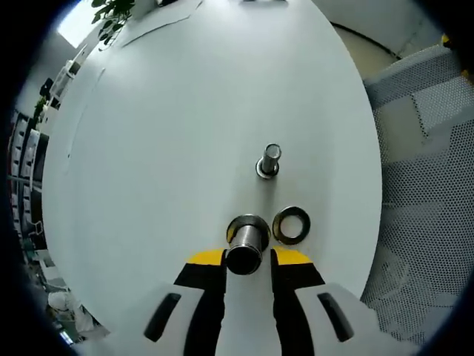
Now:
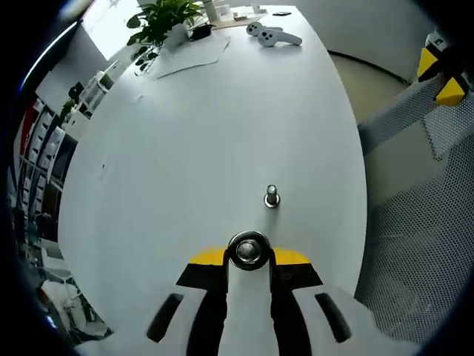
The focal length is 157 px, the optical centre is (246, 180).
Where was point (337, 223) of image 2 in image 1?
[350, 196]
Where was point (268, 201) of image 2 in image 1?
[262, 170]
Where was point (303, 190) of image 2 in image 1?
[307, 154]
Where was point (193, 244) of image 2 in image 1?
[168, 237]
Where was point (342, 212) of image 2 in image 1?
[355, 182]
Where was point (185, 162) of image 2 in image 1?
[148, 130]
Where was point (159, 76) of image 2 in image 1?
[124, 44]
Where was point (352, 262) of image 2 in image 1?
[365, 242]
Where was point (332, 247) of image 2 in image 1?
[345, 226]
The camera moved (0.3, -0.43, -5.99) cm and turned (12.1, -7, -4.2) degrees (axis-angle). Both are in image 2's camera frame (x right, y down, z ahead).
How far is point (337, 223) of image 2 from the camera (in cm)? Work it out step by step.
In image 1: (350, 196)
Lens distortion: too large to triangulate
Depth ≈ 17.8 cm
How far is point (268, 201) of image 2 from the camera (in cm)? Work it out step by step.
In image 1: (262, 170)
Lens distortion: small
With the camera's turn undone = (262, 170) rotated by (-12.1, 7, 4.2) degrees = (282, 205)
Disparity in x = 282 − 268 = 14 px
Pixels from centre = 282 − 246 = 36 px
Depth = (focal length × move right − pixels from centre × move ahead) / disparity = (157 × 0.3 − 36 × (-5.99)) / 14 = (47.1 − (-215.64)) / 14 = 262.74 / 14 = 18.8 cm
